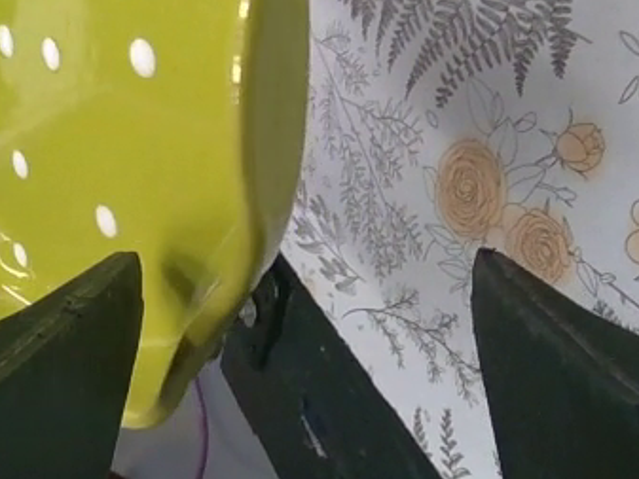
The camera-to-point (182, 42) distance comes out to 0.125 meters.
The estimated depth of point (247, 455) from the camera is 0.495 meters.
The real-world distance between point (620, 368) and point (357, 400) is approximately 0.291 meters.
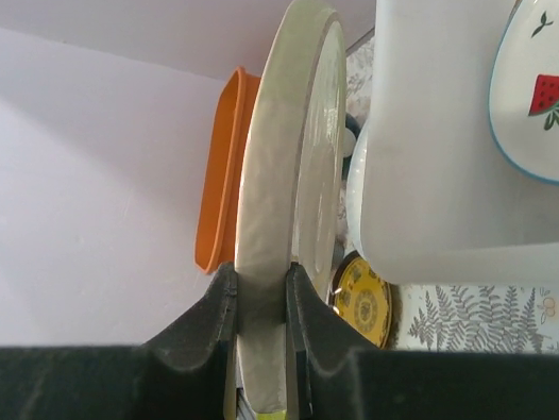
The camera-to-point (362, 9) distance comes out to 0.617 meters.
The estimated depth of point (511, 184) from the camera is 0.339 meters.
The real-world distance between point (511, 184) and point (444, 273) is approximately 0.156 meters.
